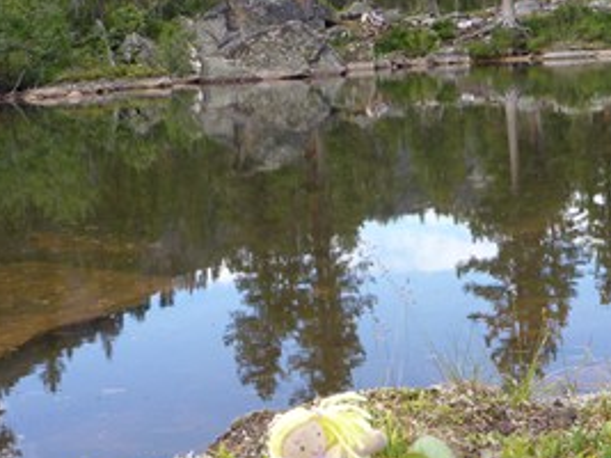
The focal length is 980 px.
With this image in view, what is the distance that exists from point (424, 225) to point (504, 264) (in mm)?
2072

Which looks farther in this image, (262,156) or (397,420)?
(262,156)

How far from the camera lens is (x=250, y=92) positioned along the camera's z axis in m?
35.0

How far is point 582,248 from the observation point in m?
8.14

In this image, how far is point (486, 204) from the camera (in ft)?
35.0

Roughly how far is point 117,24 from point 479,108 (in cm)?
3274

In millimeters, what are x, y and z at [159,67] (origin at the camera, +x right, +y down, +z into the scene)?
(-6422, -7092, 43595)

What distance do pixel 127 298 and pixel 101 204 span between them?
16.1ft

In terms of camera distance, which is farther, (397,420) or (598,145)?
(598,145)

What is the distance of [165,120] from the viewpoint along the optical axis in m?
24.2

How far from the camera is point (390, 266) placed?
8145 millimetres

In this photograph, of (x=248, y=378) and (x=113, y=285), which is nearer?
(x=248, y=378)

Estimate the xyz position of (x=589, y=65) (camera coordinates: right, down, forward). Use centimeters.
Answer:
(1193, -688, 4089)

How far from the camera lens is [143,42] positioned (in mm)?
46653

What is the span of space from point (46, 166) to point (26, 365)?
34.0ft

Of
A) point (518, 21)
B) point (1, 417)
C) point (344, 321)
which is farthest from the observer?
point (518, 21)

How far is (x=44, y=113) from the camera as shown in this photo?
29.4m

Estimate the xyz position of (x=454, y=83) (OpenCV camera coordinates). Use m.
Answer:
(5.01, -4.89, 32.91)

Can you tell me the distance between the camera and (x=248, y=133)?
1996 cm

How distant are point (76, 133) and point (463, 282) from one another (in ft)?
51.6

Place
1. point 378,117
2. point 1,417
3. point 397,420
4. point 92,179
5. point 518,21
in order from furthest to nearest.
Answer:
point 518,21
point 378,117
point 92,179
point 1,417
point 397,420

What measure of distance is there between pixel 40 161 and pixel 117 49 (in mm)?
32864

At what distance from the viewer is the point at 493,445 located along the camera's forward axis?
3.24 metres
